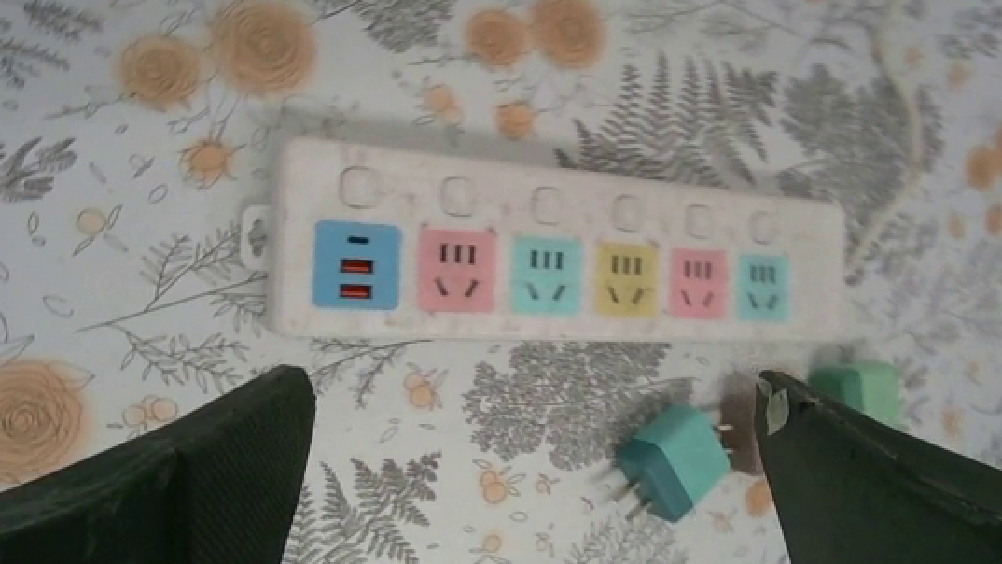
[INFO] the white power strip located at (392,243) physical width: 75mm
